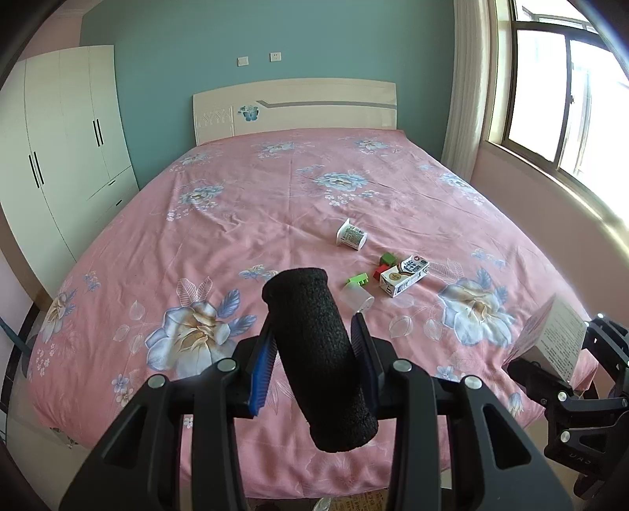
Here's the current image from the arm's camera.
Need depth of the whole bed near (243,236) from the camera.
approx. 67 cm
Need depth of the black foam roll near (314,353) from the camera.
approx. 9 cm
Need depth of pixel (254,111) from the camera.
approx. 170 cm
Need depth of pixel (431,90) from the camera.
approx. 164 cm
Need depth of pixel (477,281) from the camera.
approx. 51 cm
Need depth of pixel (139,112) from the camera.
approx. 153 cm
